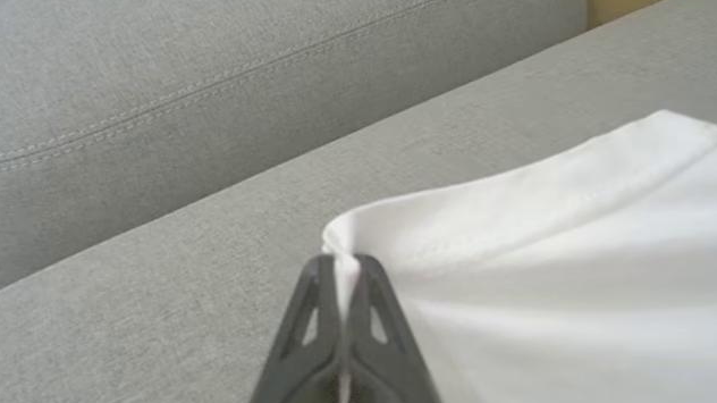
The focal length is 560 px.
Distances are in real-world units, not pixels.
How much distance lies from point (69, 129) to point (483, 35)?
307mm

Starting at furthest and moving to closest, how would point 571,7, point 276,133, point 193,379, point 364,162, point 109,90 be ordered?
point 571,7
point 276,133
point 109,90
point 364,162
point 193,379

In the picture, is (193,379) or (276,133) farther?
(276,133)

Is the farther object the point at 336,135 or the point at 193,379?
the point at 336,135

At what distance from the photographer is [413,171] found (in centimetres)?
25.2

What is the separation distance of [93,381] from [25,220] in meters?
0.191

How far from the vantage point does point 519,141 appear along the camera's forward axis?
0.258m

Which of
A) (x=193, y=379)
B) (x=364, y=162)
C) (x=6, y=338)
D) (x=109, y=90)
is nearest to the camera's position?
(x=193, y=379)

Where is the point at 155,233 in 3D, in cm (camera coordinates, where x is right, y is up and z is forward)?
(-9.3, -1.5, 25.1)

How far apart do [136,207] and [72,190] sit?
0.039m

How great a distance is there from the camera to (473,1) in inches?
16.99

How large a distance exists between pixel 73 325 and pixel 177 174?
0.537 feet

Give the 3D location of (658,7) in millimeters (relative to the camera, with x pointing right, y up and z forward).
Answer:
(191, 124, 360)

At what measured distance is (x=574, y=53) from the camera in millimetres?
319

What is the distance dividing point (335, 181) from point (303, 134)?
0.137 m

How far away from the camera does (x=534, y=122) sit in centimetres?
26.9

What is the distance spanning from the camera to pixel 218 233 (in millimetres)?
242

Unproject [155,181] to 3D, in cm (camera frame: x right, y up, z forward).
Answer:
(-13.0, 1.3, 35.2)

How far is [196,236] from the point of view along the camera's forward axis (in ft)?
0.792

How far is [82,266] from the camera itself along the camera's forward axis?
23.9 centimetres

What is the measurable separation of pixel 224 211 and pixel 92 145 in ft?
0.427

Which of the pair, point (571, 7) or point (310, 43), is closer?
point (310, 43)

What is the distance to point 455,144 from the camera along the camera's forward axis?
0.862 ft
